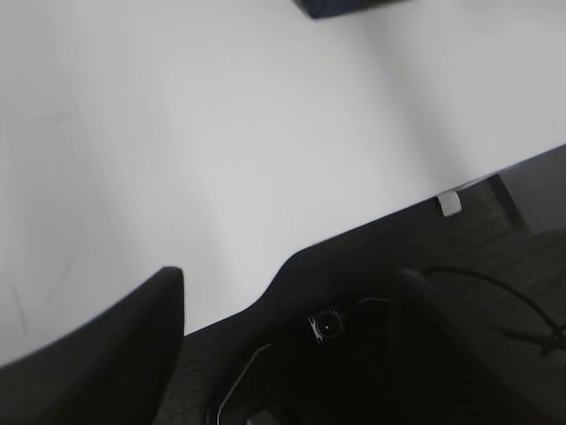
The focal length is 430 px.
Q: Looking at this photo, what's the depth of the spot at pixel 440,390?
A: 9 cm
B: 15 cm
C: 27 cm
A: A: 9 cm
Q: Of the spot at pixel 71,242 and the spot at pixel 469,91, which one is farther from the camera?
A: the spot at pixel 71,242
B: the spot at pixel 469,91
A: B: the spot at pixel 469,91
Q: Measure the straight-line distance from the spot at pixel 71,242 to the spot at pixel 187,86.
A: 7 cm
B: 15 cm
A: B: 15 cm
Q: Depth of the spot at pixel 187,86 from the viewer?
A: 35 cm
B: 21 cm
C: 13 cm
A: A: 35 cm
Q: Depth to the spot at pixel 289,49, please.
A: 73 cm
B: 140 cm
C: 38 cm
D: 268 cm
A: C: 38 cm
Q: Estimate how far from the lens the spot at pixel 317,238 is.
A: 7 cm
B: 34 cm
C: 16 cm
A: B: 34 cm
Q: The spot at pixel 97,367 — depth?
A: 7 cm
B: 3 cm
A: A: 7 cm
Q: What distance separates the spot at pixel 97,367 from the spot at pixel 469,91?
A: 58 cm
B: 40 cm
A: B: 40 cm
